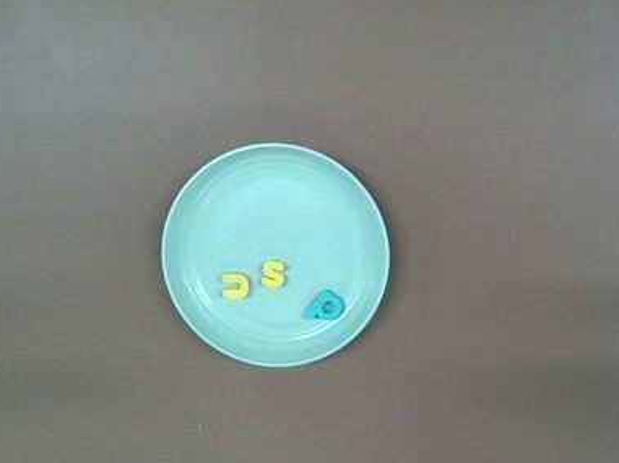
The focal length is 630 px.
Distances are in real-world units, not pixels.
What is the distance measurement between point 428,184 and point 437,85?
0.087 m

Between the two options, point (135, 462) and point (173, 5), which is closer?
point (173, 5)

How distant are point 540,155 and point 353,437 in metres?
0.317

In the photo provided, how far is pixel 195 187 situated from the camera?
0.556m

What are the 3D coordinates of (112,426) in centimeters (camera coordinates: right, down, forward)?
(-18.9, 18.9, 61.9)

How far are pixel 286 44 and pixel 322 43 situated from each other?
0.101 feet

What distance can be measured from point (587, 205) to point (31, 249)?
50.9cm

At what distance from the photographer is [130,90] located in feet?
1.879

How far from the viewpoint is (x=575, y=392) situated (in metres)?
0.571

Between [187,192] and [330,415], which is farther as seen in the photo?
[330,415]

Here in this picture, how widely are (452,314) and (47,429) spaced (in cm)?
40.6

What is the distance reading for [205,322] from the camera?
0.581m

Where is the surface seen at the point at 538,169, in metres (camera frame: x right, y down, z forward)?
(0.205, -0.055, 0.547)

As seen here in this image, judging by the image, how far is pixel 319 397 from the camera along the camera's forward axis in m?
0.595

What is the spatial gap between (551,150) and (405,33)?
0.540 feet

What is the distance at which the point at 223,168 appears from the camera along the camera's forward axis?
556 millimetres

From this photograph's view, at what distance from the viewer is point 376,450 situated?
59.7 centimetres

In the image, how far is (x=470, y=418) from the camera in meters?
0.584

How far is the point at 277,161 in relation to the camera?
557mm

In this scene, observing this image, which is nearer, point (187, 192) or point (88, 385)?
point (187, 192)

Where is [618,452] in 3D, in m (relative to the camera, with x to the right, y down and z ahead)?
(0.299, 0.215, 0.574)
